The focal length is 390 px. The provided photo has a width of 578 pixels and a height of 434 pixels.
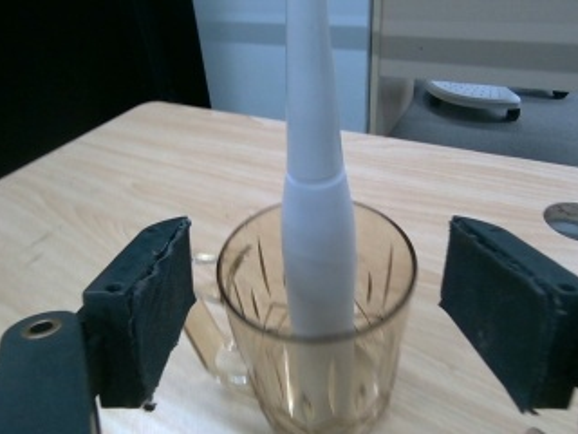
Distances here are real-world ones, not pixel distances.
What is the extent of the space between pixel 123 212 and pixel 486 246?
0.344 m

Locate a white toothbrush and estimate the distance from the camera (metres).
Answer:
[316,199], 0.109 metres

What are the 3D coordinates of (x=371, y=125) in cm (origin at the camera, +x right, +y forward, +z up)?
(29.9, 143.3, 33.2)

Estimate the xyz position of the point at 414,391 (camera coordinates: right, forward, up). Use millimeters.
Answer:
(67, 210, -93)

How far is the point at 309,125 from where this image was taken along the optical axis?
99 mm

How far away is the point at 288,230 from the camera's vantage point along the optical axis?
0.393ft

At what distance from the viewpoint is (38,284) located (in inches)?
11.80

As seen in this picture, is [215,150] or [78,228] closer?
[78,228]

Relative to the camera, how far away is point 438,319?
0.244 meters

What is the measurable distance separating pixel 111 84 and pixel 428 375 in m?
1.503

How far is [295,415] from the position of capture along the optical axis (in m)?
0.169

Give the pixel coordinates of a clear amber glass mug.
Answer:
[371,335]

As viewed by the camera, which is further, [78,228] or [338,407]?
[78,228]

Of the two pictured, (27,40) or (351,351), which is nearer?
(351,351)

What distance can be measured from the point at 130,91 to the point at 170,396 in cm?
148.5

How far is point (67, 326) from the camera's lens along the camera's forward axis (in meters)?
0.062

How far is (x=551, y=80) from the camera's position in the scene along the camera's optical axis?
43.64 inches

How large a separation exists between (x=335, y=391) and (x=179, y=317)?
8.4cm

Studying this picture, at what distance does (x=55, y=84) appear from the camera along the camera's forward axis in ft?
4.065
